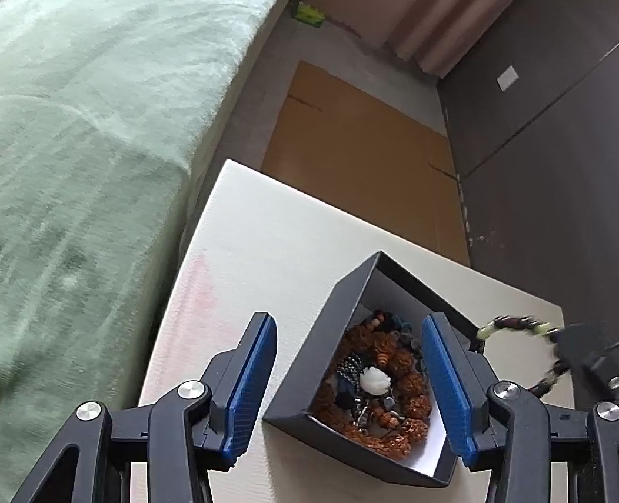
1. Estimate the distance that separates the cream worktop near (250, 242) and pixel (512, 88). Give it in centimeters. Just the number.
121.5
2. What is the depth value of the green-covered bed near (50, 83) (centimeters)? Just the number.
22.6
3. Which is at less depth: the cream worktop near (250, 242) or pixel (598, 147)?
cream worktop near (250, 242)
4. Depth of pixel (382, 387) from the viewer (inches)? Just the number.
8.1
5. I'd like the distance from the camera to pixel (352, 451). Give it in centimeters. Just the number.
17.1
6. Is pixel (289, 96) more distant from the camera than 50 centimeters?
Yes.
